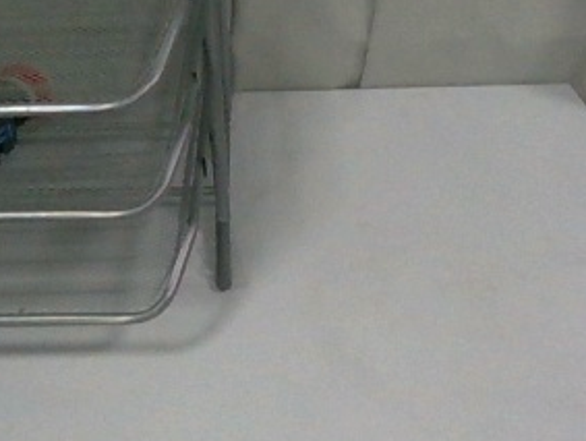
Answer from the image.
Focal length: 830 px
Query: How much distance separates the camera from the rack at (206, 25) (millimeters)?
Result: 474 millimeters
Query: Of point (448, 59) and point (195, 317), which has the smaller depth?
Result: point (195, 317)
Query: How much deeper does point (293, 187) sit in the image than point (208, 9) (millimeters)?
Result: 138 millimeters
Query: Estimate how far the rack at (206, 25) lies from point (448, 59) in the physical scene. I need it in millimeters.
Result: 308 millimeters
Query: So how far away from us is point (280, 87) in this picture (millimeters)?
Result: 723 millimeters
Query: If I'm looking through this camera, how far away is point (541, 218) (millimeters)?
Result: 590 millimeters
